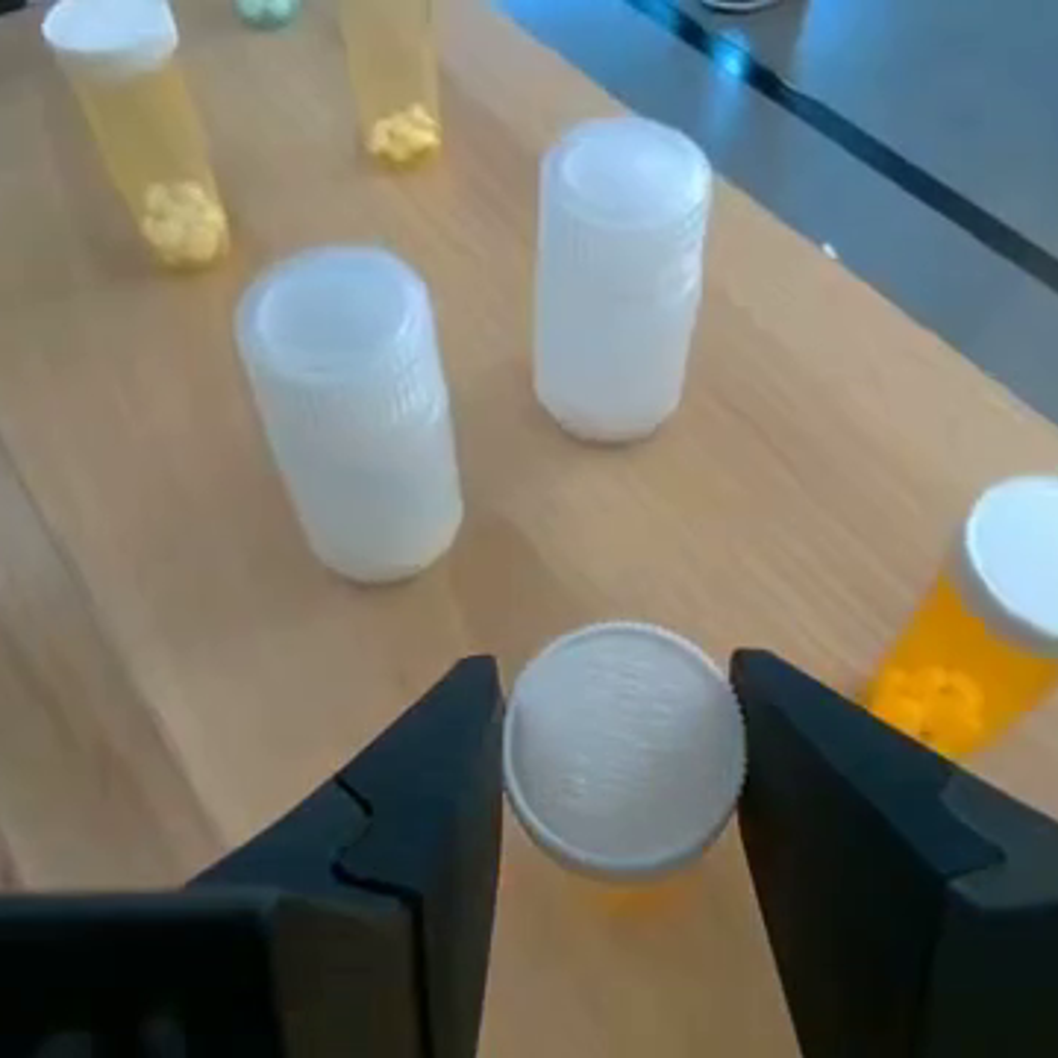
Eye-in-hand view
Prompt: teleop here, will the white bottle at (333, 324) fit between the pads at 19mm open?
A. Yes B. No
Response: B.

